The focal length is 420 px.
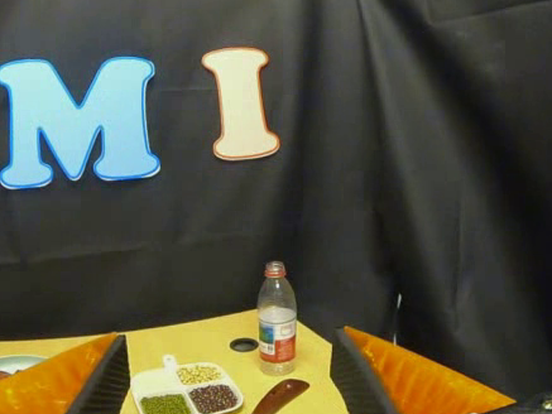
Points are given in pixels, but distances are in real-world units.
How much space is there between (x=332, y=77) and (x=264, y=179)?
13.78 inches

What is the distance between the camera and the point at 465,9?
0.730 m

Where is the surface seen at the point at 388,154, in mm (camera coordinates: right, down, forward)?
(269, -135, 933)

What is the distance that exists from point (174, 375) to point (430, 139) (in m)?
0.758

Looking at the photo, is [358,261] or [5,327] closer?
[5,327]

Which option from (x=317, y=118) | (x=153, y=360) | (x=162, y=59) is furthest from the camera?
(x=317, y=118)

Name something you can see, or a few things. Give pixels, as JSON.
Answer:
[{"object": "water bottle", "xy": [277, 321]}]

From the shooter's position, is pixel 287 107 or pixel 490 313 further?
pixel 287 107

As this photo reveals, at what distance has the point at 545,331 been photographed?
68.5cm

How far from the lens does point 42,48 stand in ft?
2.275

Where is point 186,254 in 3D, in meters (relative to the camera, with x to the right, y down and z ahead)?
(-0.201, 0.125, 0.904)

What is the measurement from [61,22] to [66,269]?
2.024 ft

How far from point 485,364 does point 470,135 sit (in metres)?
0.575

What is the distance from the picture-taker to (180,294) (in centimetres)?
90.5

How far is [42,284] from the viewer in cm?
74.9

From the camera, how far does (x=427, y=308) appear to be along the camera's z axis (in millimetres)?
857

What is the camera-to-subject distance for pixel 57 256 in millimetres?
762

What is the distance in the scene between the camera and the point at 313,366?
0.652 metres
